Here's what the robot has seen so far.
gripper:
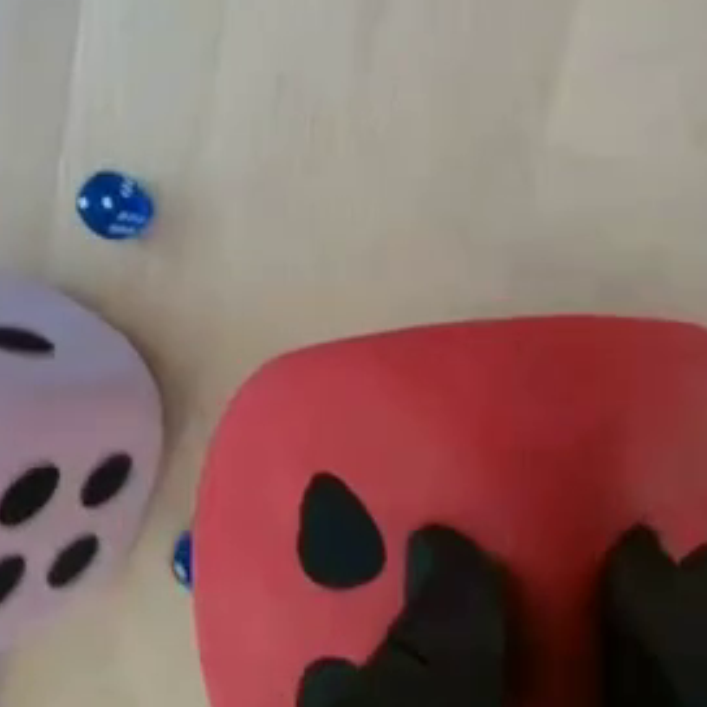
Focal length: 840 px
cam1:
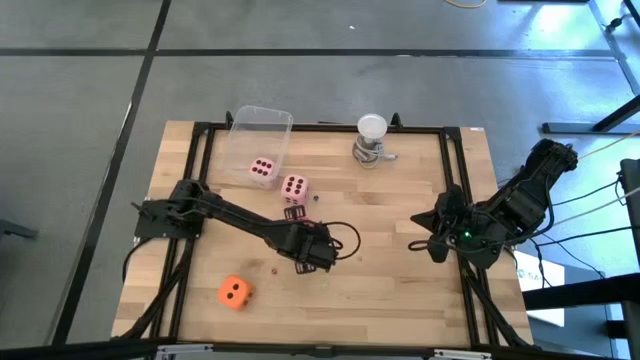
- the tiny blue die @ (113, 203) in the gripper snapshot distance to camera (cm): 22.8
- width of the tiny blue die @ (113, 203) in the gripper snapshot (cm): 2.1
